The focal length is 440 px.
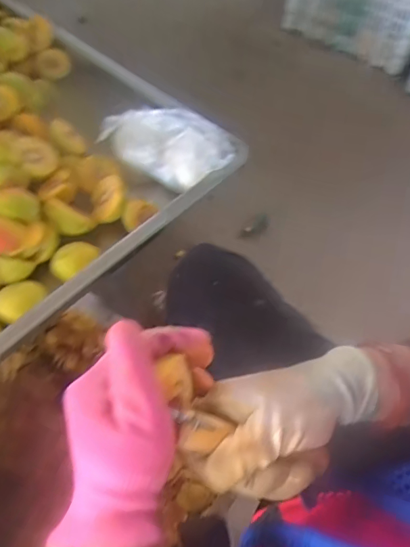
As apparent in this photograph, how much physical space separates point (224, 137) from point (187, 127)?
5.9cm

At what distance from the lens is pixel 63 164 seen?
2.075 feet

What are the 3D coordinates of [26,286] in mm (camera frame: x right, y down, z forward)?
(-215, 16, 528)

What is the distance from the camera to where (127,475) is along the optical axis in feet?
0.796

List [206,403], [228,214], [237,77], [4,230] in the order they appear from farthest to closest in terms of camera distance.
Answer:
[237,77]
[228,214]
[4,230]
[206,403]

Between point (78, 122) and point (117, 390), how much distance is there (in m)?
0.713

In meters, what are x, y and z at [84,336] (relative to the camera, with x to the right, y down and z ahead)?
(-0.203, 0.106, 0.735)

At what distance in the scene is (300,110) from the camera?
4.953 feet

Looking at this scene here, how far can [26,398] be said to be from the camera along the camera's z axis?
691mm

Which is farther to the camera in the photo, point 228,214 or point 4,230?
point 228,214

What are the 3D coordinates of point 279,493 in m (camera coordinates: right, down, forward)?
(0.049, 0.144, 0.286)

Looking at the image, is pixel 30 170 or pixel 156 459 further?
pixel 30 170

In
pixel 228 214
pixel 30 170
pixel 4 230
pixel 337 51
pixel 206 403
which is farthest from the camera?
pixel 337 51

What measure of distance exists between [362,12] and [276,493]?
68.76 inches

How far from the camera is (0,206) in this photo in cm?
52.7

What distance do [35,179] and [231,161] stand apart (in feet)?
0.916

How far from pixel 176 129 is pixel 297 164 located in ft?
3.687

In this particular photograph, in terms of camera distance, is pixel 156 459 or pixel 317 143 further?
pixel 317 143

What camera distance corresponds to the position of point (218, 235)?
3.749 ft

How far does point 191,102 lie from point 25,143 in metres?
1.056

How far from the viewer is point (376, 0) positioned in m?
1.548

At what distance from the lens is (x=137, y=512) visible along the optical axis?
249mm

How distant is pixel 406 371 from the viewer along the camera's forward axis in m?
0.331
